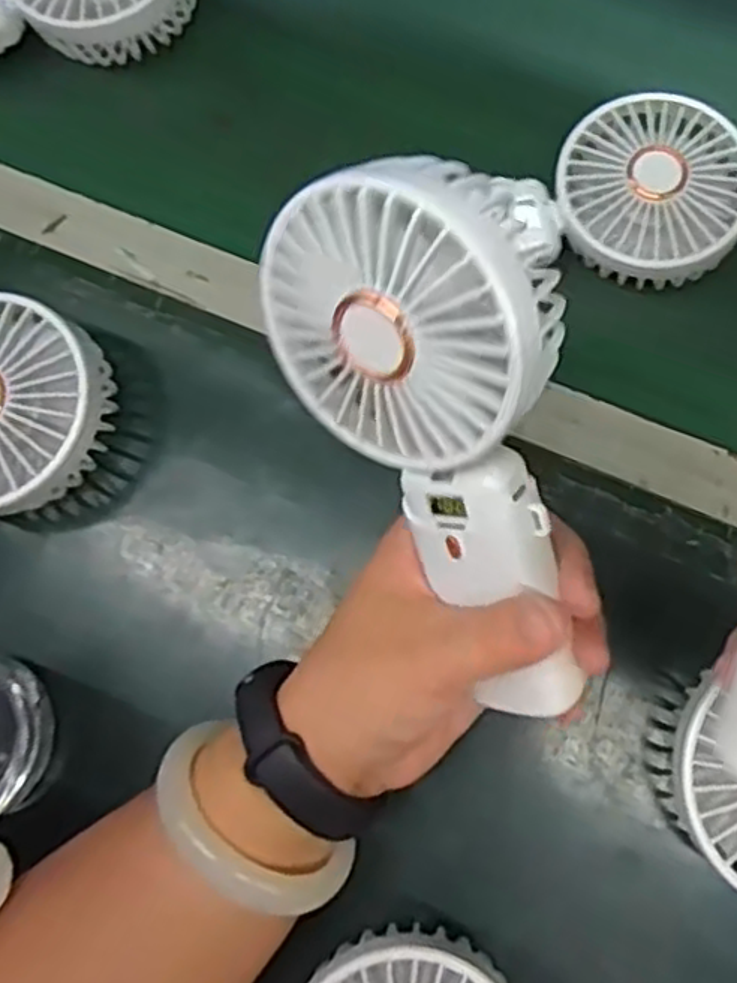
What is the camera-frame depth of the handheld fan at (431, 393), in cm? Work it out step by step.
Edge pixels: (456, 161), (480, 706)
Actual span across the line of sight ≈ 17.5 cm
Apparent span = √((480 − 456)² + (706 − 161)²) = 546 px
Focal length ≈ 890 px
Distance = focal length × actual span / apparent span = 890 × 17.5 / 546 = 28.5 cm
